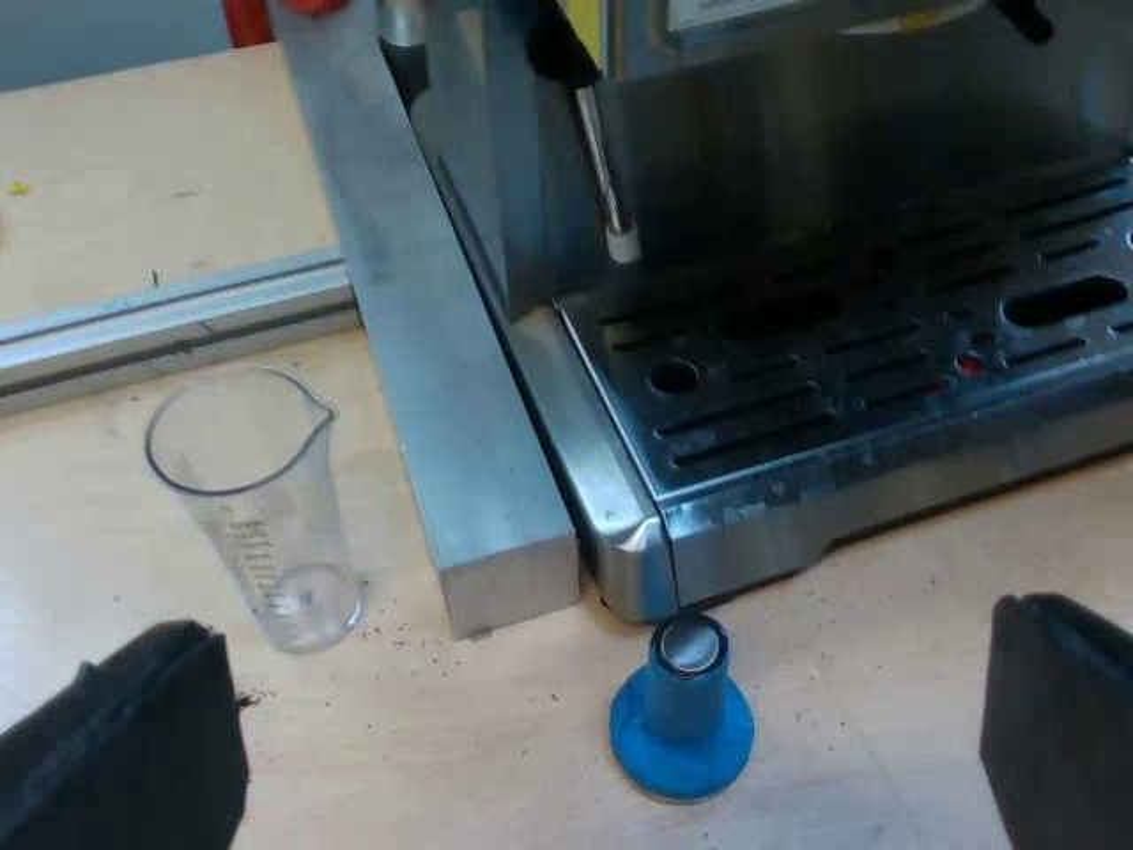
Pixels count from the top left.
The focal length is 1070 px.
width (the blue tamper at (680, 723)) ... 5 cm
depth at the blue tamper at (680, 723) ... 34 cm
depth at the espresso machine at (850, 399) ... 40 cm
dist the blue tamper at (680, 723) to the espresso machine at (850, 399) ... 14 cm
